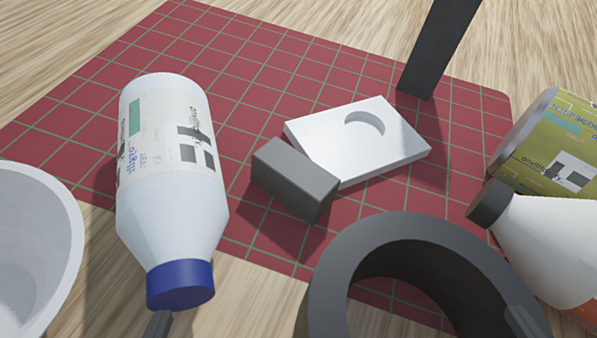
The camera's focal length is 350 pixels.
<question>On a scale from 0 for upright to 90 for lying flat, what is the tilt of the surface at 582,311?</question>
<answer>4°</answer>
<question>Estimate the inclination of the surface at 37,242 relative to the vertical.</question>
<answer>37°</answer>
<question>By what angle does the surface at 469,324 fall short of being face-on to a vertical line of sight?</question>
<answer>90°</answer>
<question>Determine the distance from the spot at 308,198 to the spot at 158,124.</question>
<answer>4 inches</answer>
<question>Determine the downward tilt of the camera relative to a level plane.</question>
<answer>50°</answer>
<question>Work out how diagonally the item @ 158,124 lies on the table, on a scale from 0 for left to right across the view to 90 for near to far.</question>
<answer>74°</answer>
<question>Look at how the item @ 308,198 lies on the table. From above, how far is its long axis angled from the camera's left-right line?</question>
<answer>38°</answer>
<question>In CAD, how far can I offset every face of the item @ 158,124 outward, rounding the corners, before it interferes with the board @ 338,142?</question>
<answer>2 inches</answer>
